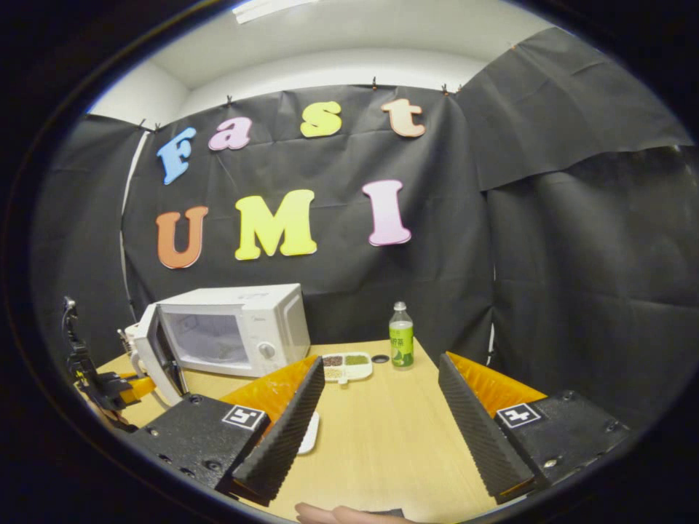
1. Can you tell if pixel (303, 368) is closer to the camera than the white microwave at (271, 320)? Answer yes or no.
yes
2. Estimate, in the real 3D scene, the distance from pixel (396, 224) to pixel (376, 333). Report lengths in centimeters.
about 50.1 centimeters
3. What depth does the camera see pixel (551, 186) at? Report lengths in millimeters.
about 499 millimeters
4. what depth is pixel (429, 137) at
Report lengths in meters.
about 0.894 meters
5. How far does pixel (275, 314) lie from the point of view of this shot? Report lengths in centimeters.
about 50.2 centimeters
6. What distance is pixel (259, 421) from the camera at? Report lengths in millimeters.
about 63 millimeters
